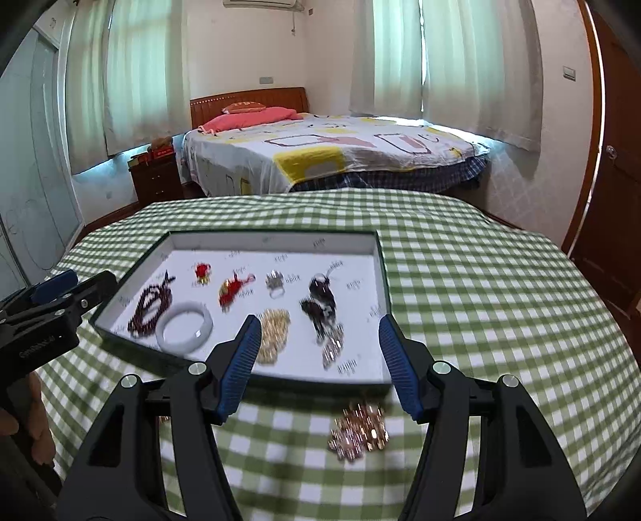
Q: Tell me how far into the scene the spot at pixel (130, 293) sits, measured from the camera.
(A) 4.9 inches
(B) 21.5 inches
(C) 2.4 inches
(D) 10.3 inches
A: D
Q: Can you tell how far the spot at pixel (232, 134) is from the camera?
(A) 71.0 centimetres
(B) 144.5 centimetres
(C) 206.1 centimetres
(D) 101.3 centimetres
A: B
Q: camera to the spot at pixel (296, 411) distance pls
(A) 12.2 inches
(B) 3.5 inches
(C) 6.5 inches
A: C
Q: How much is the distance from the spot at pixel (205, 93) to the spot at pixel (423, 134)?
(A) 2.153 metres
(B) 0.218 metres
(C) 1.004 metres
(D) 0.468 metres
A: A
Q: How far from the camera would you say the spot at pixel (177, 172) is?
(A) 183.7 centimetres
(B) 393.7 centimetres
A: A
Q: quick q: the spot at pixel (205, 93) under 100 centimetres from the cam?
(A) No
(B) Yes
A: A
